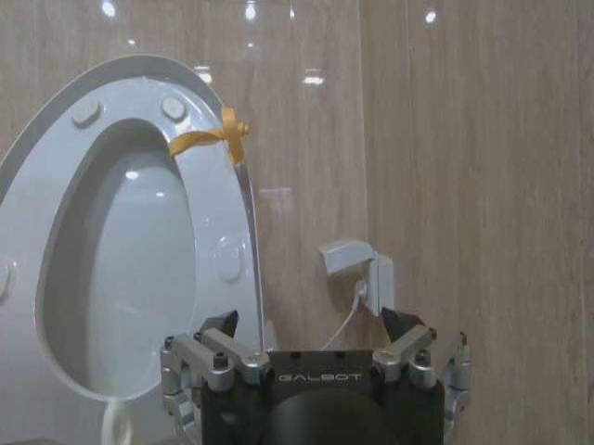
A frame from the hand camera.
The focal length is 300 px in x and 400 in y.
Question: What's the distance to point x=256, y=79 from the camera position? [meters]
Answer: 0.76 meters.

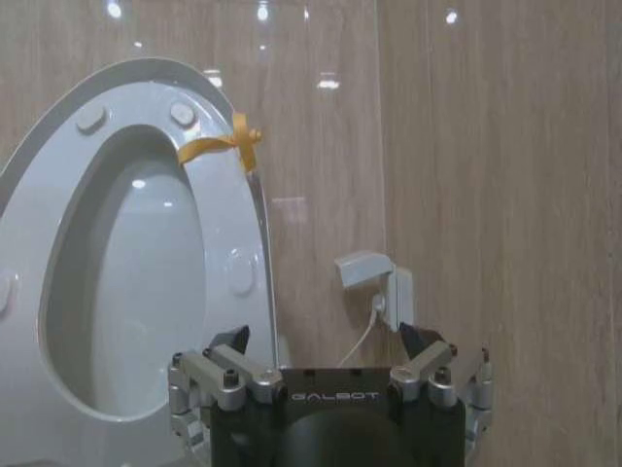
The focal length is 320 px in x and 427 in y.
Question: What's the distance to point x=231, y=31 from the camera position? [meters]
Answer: 0.75 meters.

